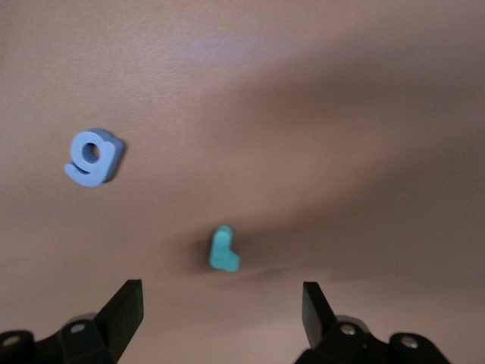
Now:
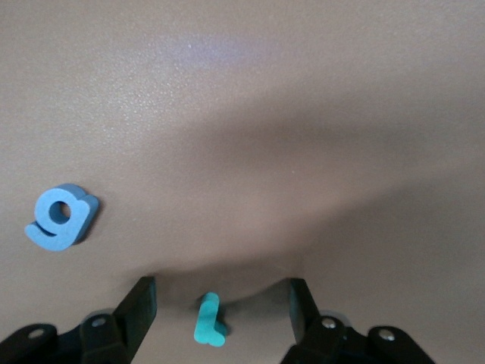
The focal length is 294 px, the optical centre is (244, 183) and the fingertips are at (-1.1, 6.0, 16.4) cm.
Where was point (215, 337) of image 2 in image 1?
[228, 264]
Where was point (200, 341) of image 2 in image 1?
[215, 266]
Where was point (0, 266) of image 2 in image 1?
[48, 200]
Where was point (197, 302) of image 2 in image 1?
[211, 234]
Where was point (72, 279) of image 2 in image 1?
[106, 212]
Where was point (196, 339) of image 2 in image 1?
[211, 264]
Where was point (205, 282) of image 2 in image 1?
[219, 219]
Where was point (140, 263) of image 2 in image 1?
[162, 200]
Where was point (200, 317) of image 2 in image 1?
[214, 245]
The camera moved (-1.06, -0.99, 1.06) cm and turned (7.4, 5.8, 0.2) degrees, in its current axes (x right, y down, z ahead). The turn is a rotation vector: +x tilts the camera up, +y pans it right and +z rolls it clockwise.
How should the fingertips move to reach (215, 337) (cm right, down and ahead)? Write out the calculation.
Match in image 1: (228, 264)
Lens distortion: small
Without the rotation = (228, 264) rotated by (-7.4, -5.8, -0.2) degrees = (197, 308)
Shift in y = 308 - 337 = -29 px
Pixels from centre = 308 - 183 = 125 px
Depth = (focal length · move down - pixels from centre · move ahead) / shift = (294 · (-0.99) - 125 · 1.06) / (-29) = (-291.06 - 132.5) / (-29) = -423.56 / (-29) = 14.6 cm
Right of the camera = (x - centre x) · depth / focal length = (215 - 244) · 14.6 / 294 = -1.4 cm
Down from the camera = (y - centre y) · depth / focal length = (337 - 183) · 14.6 / 294 = 7.6 cm
Offset = (right, down, depth) - fingertips = (-1.4, 7.6, 14.6) - (-1.1, 6.0, 16.4) = (-0.3, 1.6, -1.8) cm
If I closed now, would that point be between the fingertips? maybe
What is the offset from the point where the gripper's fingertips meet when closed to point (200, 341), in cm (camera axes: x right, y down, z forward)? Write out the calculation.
Match in image 1: (215, 266)
Lens distortion: small
Without the rotation = (215, 266) rotated by (-7.4, -5.8, -0.2) degrees = (183, 311)
Shift in y = 311 - 341 = -30 px
Pixels from centre = 311 - 183 = 128 px
Depth = (focal length · move down - pixels from centre · move ahead) / shift = (294 · (-0.99) - 128 · 1.06) / (-30) = (-291.06 - 135.68) / (-30) = -426.74 / (-30) = 14.2 cm
Right of the camera = (x - centre x) · depth / focal length = (200 - 244) · 14.2 / 294 = -2.1 cm
Down from the camera = (y - centre y) · depth / focal length = (341 - 183) · 14.2 / 294 = 7.6 cm
Offset = (right, down, depth) - fingertips = (-2.1, 7.6, 14.2) - (-1.1, 6.0, 16.4) = (-1.0, 1.6, -2.2) cm
If I closed now, would that point be between the fingertips? maybe
